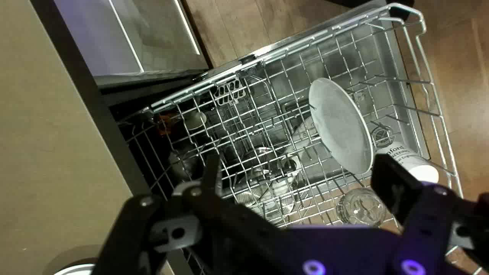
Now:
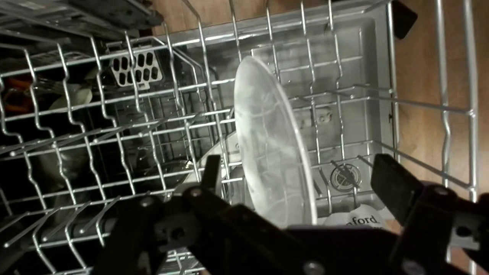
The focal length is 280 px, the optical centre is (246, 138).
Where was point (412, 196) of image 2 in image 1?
on the gripper
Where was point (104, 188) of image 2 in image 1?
[243, 164]
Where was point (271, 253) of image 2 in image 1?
on the gripper
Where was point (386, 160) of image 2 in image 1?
on the gripper
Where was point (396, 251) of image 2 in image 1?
on the gripper
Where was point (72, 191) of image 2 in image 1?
[227, 169]
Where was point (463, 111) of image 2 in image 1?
[428, 82]
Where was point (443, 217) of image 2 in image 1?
on the gripper
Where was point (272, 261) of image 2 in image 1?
on the gripper
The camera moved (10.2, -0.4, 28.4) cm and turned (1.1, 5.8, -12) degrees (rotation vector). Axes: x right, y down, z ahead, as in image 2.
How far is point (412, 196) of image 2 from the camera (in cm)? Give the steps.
Same point in image 1: it moves with the camera, so can't triangulate
Depth ≈ 12.5 cm
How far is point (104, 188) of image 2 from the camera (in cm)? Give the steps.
Same point in image 1: (243, 164)
Lens distortion: small
With the camera's turn undone = (243, 164) rotated by (-1.1, -5.8, 12) degrees = (209, 165)
Parallax in x = 209 - 104 = 105 px
Pixels from centre = 209 - 246 = -37 px
Depth = (focal length · move right - pixels from centre · move ahead) / parallax = (280 · 10.2 - (-37) · 28.4) / 105 = (2856 - (-1050.8)) / 105 = 3906.8 / 105 = 37.2 cm
